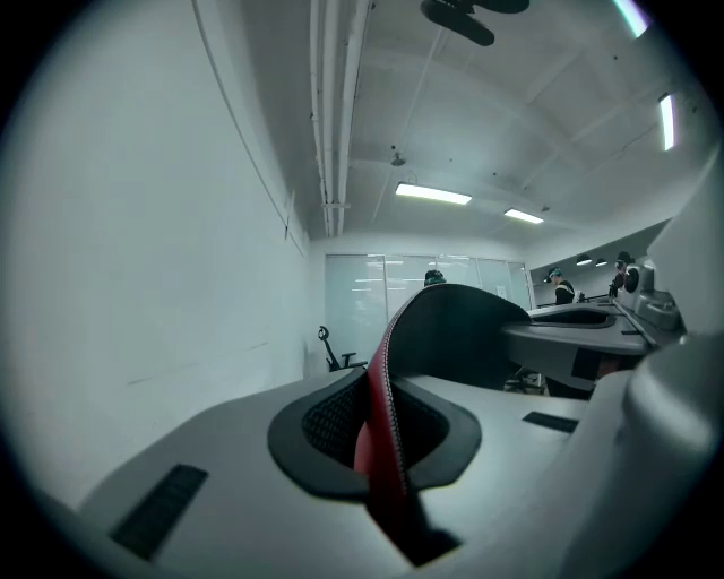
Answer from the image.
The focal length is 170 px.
> does the spot at (440, 236) sit further than 1.6 meters away from the lens
Yes or no?
yes
> Where along the depth axis is the spot at (352, 252), counting from the camera? Give it in m.
3.10
> What's the difference between how far the spot at (520, 276) is and how far the spot at (265, 266) is from the camera? Give it in m.
2.44
> Could you estimate how far the spot at (358, 232) is from the camera? Give it in m.
3.19
> Depth reading at the spot at (445, 153)? Give it in m.
2.20
> From this vantage point, how far off is the spot at (259, 205)? Give it in m.
0.99
